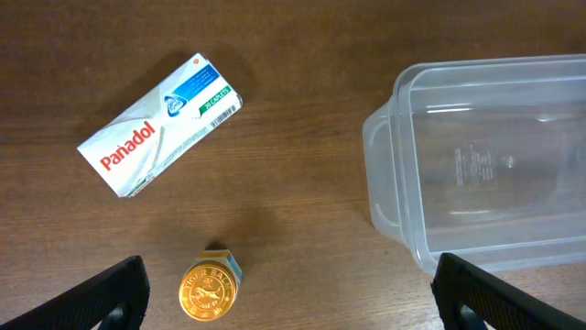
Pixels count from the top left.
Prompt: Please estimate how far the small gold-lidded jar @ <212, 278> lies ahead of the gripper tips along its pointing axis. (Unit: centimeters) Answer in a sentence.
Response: The forward offset of the small gold-lidded jar @ <212, 278> from the gripper's fingertips along the gripper's pointing direction is 7.9 cm.

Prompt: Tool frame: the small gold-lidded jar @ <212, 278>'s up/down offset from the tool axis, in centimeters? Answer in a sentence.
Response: To bring the jaws onto the small gold-lidded jar @ <212, 278> vertically in the wrist view, the gripper should travel 8.7 cm down.

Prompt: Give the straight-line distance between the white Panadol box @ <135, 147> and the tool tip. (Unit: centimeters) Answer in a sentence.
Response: The separation between the fingertips and the white Panadol box @ <135, 147> measures 18.4 cm.

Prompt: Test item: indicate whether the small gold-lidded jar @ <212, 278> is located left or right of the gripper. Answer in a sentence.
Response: With the gripper as reference, the small gold-lidded jar @ <212, 278> sits to the left.

